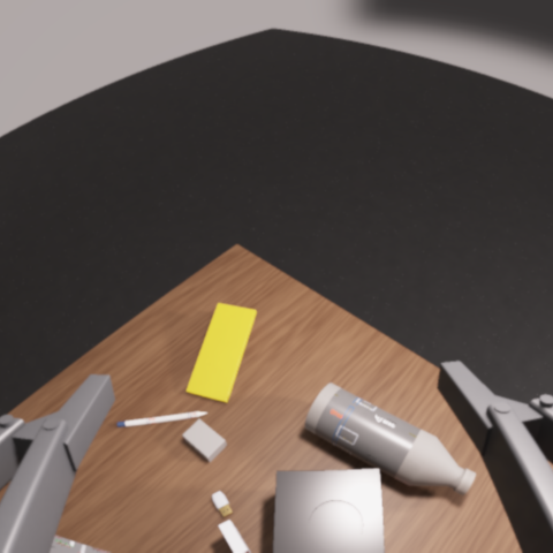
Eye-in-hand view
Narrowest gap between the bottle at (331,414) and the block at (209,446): 10.0 cm
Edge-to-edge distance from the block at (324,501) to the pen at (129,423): 14.4 cm
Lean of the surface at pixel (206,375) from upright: 78 degrees
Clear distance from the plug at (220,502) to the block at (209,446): 4.4 cm
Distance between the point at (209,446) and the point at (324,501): 17.1 cm
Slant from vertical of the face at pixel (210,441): 90 degrees
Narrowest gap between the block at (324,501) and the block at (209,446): 9.1 cm
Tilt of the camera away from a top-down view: 45 degrees
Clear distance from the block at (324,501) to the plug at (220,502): 5.4 cm
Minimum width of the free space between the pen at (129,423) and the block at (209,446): 1.1 cm
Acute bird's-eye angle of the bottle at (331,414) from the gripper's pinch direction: 38 degrees
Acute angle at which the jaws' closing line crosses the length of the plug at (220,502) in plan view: 61 degrees
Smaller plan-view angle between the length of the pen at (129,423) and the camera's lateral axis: 10 degrees
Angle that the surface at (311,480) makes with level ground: 0 degrees
